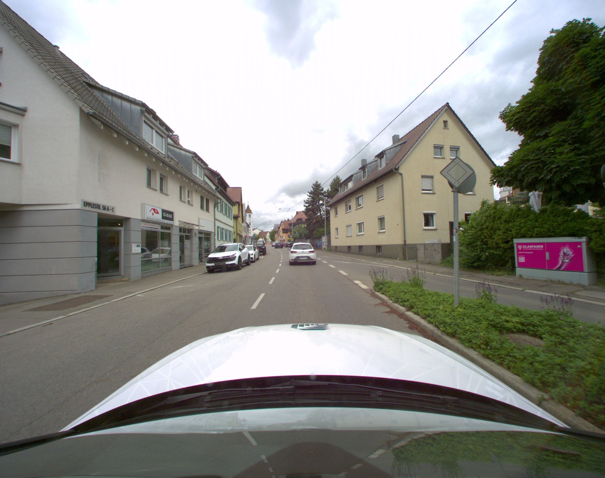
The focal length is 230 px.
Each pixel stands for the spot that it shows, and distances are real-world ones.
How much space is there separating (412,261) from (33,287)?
62.6 feet

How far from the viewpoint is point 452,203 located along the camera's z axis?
18.2m

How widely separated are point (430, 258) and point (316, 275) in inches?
343

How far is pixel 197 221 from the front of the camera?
17.7 m

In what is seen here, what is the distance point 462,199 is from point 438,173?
1746cm

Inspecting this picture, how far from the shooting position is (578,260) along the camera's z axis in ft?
24.0

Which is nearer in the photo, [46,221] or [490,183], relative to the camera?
[46,221]

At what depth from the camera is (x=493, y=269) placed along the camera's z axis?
10.3 m

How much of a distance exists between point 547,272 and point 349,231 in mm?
19686

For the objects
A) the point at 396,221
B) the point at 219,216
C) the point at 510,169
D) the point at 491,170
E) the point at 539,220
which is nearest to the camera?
the point at 539,220

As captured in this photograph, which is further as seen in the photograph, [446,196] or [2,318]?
[446,196]

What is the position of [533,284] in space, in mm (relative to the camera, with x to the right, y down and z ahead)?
(7757, 1574, 7747)

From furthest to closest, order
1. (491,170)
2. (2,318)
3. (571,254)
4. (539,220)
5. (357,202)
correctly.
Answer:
(357,202), (491,170), (539,220), (571,254), (2,318)

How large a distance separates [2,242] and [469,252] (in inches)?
734

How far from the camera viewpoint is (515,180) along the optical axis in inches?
377

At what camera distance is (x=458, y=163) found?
4200 mm

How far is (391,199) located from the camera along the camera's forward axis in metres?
18.5

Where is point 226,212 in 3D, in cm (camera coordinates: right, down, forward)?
(-959, -300, 2702)

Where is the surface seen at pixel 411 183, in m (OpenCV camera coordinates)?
(8.12, -4.17, 17.55)

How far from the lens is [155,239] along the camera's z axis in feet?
47.4

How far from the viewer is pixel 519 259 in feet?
29.1

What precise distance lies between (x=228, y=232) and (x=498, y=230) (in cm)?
2587
